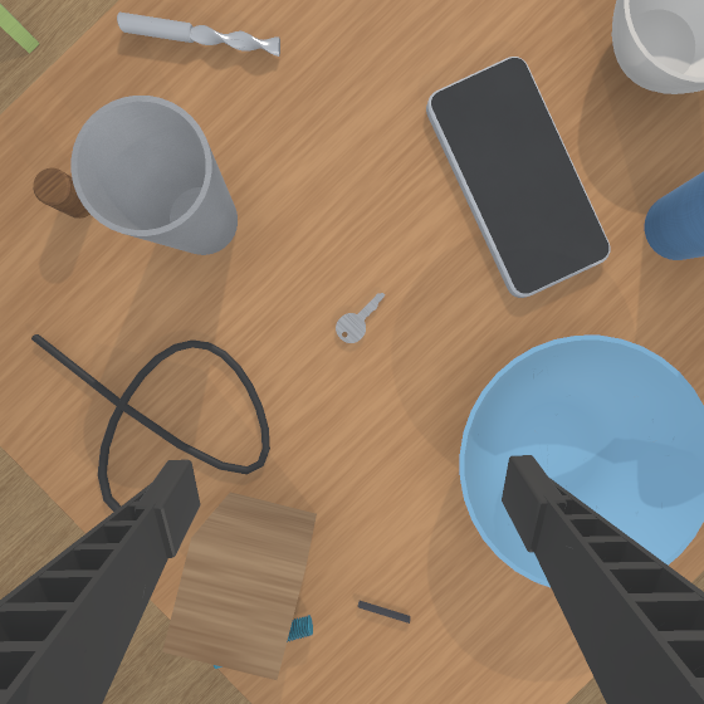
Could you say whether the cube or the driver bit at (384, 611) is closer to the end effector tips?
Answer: The cube
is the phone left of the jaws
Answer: No
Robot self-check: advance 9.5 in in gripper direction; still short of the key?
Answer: No
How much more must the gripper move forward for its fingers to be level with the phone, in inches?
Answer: Around 7.3 in
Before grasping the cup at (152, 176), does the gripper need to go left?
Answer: Yes
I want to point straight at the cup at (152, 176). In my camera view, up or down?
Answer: Up
